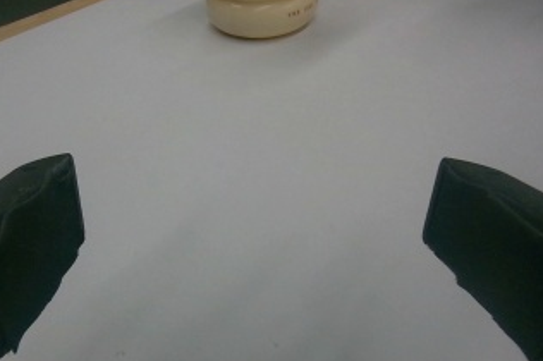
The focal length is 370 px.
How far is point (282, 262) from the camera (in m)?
0.176
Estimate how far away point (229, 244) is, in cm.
18.5
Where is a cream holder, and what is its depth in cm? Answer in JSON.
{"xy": [255, 9], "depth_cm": 31.1}
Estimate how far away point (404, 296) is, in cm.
15.9
